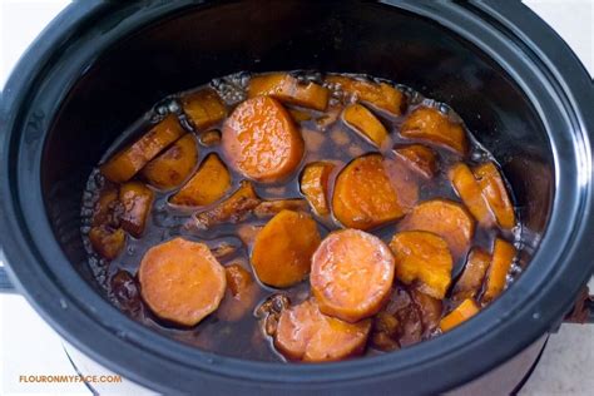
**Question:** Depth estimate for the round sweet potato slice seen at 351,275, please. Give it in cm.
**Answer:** 73.0 cm, roughly.

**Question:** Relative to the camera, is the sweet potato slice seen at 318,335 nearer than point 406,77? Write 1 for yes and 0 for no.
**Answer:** 1

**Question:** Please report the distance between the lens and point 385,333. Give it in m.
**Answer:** Depth: 0.729 m.

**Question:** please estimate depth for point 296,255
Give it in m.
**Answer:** About 0.756 m from the camera.

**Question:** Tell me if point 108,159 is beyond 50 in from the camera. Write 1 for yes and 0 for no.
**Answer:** 0

